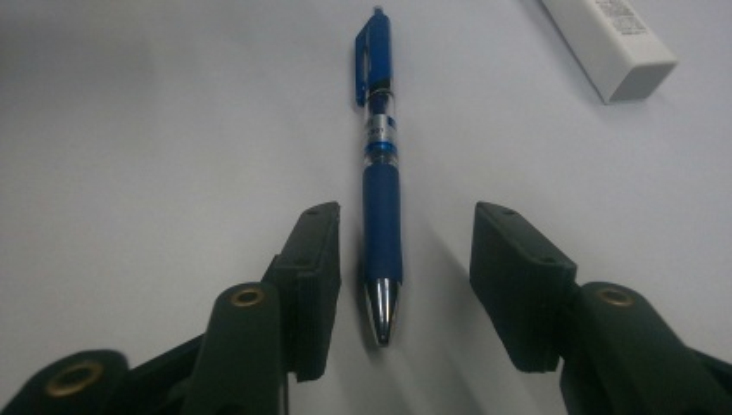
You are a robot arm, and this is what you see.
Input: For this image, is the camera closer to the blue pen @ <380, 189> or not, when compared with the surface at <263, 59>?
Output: Yes
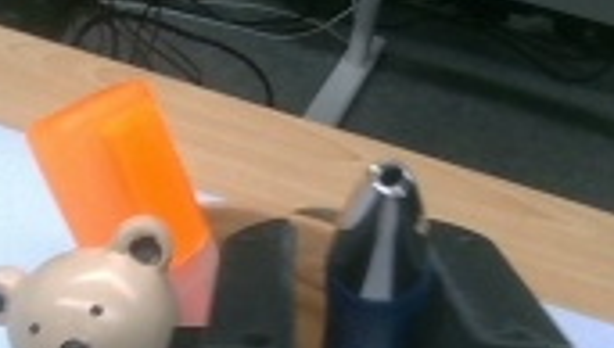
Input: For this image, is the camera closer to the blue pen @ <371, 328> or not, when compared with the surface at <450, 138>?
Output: Yes
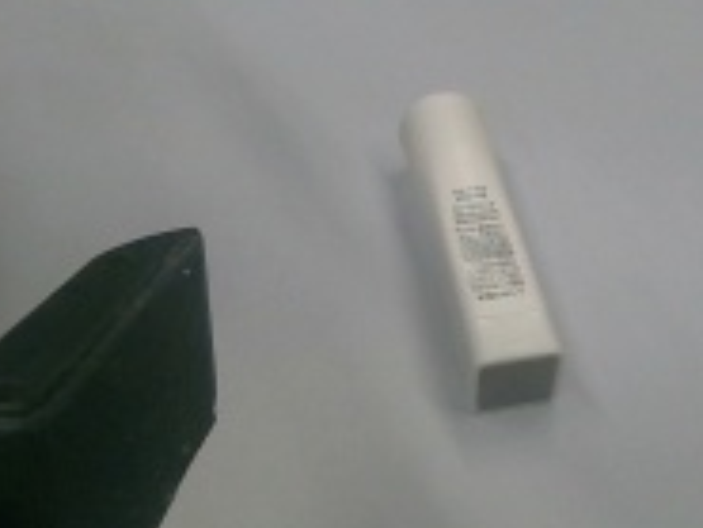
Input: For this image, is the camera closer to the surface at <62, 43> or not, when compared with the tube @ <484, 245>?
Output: No
